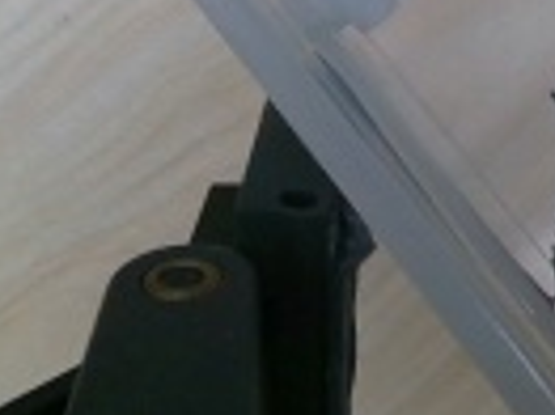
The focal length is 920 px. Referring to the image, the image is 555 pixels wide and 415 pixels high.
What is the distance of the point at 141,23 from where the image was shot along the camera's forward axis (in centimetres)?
17.6

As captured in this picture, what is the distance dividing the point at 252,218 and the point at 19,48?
4.49 inches

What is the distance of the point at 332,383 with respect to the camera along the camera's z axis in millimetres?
83

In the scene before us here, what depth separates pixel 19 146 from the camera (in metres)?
0.182

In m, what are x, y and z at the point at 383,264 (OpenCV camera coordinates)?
(0.020, 0.010, 0.171)

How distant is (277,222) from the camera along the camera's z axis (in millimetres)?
81

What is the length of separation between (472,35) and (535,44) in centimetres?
1.2

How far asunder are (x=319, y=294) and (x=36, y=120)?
0.376ft

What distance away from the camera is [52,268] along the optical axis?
183 millimetres

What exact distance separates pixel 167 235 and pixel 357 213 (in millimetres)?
97

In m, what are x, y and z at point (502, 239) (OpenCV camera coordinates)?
(0.041, 0.006, 0.166)

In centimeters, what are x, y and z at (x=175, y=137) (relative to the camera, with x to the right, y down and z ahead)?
(-1.9, -1.3, 17.6)

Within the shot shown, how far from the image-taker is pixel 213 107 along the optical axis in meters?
0.175

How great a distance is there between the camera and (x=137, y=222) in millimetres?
179

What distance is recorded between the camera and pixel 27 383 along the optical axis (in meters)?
0.186

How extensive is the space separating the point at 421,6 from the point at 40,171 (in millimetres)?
79

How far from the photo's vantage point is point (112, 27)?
17.7cm
